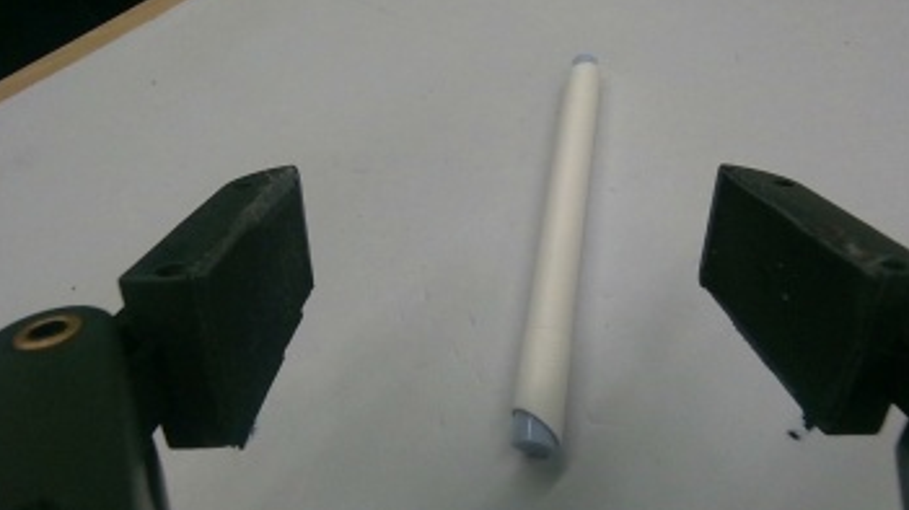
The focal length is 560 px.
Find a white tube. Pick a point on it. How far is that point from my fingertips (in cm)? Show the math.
Where the fingertips would meet: pixel (504, 214), depth ≈ 10.8 cm
White tube: pixel (545, 348), depth ≈ 14.6 cm
Ahead = object depth − fingertip depth = 14.6 − 10.8 = 3.8 cm
Right of the fingertips ≈ 1.2 cm
Down from the fingertips ≈ 3.3 cm
Straight-line distance = √(ahead² + right² + down²) = √(3.8² + 1.2² + 3.3²) = 5.2 cm
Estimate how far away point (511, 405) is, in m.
0.146
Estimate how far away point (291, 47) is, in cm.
29.4
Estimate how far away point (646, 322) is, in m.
0.153
